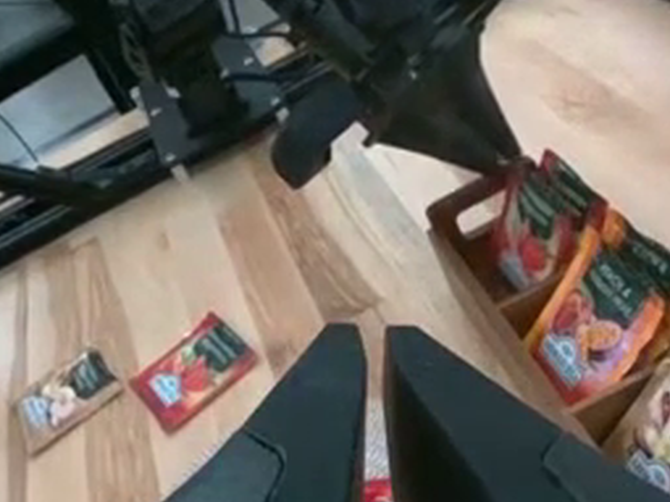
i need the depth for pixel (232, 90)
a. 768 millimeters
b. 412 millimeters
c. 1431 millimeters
a
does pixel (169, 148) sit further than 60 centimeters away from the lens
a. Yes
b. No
a
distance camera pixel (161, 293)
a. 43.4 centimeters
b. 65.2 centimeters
b
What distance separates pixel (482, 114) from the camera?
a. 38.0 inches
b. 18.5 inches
b
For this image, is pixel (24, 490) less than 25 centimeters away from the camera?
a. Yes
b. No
b
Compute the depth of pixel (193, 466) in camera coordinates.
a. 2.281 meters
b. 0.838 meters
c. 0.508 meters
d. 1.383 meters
c
